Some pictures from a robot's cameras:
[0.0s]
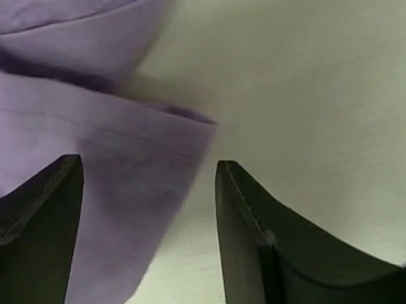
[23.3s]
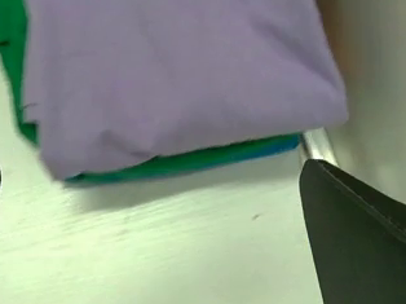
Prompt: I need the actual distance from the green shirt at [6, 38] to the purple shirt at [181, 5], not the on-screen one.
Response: 15.9 cm.

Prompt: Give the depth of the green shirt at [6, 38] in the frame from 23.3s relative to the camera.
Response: 41.2 cm.

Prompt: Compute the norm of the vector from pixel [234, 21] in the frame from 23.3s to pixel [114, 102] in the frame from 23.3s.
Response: 10.3 cm.

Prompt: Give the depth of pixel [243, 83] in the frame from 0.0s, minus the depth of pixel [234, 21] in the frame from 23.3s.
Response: -20.3 cm.

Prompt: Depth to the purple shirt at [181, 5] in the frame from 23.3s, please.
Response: 36.2 cm.

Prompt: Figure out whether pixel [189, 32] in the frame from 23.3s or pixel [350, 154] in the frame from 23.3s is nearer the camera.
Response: Pixel [189, 32] in the frame from 23.3s.

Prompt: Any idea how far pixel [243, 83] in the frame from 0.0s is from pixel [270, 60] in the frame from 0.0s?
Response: 1.1 cm.

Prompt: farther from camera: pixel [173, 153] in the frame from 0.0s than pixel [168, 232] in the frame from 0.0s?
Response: No.

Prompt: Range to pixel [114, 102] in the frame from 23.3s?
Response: 35.3 cm.

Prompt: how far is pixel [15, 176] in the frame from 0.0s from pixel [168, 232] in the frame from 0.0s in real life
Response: 6.2 cm.

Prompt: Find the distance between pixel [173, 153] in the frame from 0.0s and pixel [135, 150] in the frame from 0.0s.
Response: 1.3 cm.

